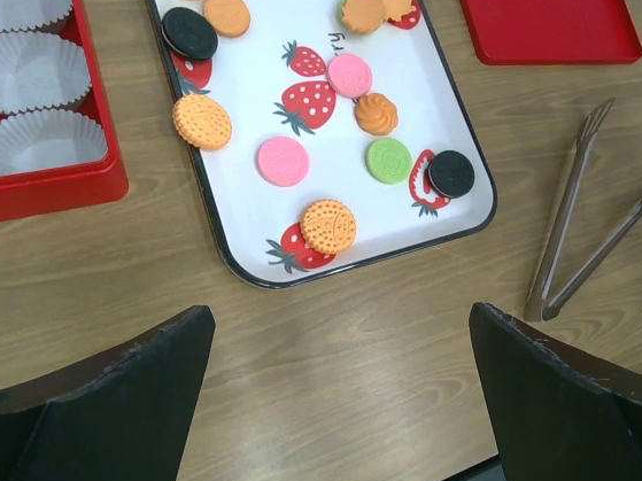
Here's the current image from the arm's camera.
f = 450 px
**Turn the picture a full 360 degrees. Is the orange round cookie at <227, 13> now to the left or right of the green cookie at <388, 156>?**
left

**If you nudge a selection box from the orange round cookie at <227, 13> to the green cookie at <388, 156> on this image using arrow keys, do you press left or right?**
right

